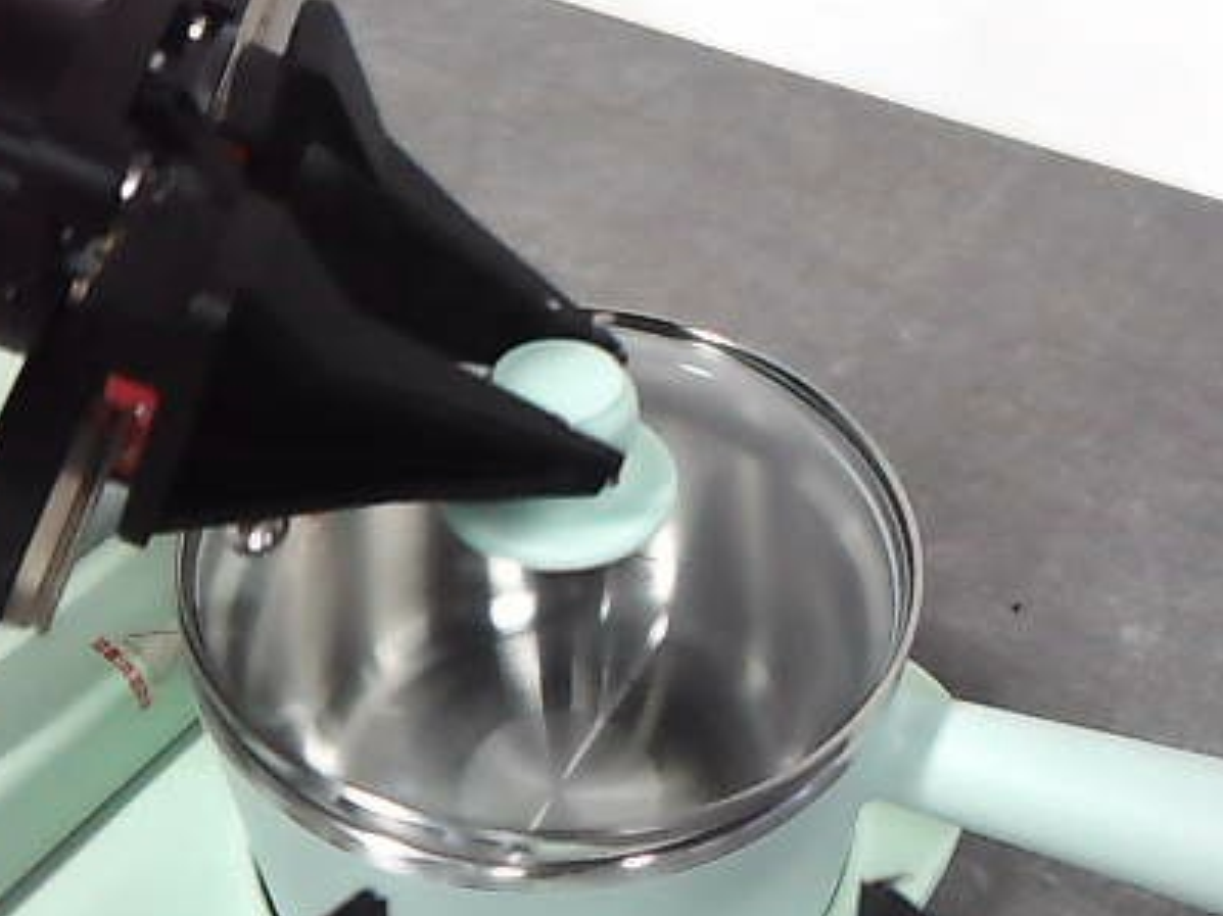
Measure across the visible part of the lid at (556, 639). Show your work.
Real size ≈ 15.2 cm
Endpoints: (272, 788), (883, 468)
Size in the image = sqrt((883 - 272)^2 + (788 - 468)^2) = 690 px
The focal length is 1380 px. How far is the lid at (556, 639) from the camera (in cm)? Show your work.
Distance = focal length * real size / size in the image = 1380 * 15.2 / 690 = 30.4 cm
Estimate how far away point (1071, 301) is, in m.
0.609
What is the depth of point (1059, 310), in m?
0.605
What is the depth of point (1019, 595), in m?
0.491
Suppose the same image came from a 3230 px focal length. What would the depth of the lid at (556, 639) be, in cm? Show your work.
Distance = focal length * real size / size in the image = 3230 * 15.2 / 690 = 71.2 cm
